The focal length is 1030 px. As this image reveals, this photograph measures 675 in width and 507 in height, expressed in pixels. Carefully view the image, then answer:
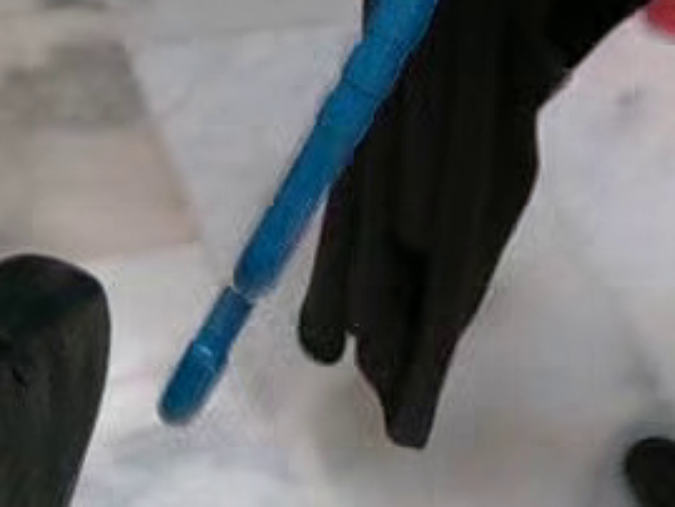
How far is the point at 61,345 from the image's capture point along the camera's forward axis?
3.44 inches

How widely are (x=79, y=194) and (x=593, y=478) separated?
0.501 m

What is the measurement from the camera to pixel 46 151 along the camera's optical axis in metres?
0.935

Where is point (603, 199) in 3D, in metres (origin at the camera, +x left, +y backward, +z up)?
(-0.237, -0.911, 0.047)

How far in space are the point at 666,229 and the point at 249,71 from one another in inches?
16.00

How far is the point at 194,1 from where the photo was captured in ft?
3.275

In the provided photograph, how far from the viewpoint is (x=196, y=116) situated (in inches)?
37.29

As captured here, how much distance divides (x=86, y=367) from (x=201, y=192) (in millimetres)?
827

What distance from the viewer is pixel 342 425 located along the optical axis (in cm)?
82.4

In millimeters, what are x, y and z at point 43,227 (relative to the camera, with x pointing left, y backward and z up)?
(257, -905, 22)

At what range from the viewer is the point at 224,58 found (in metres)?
0.971

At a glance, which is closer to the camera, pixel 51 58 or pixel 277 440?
pixel 277 440

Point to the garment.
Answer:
[467, 174]

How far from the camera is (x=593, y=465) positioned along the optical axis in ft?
2.652

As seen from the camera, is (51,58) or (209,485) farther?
(51,58)

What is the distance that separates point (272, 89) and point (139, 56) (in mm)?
132

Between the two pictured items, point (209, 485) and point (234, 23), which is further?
point (234, 23)

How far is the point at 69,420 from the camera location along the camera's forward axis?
3.59 inches

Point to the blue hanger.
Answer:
[405,23]
